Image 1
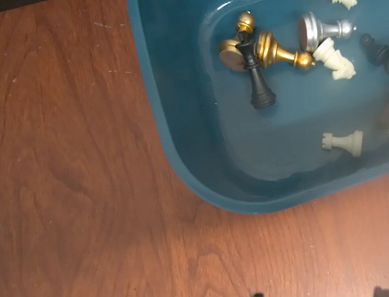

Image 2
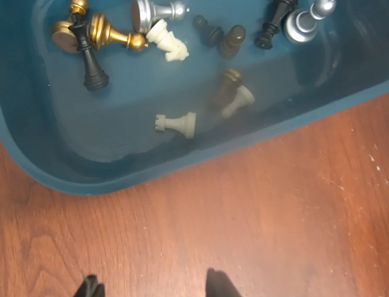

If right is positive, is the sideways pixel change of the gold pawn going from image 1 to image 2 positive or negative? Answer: Negative
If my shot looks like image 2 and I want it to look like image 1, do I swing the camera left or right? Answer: Left
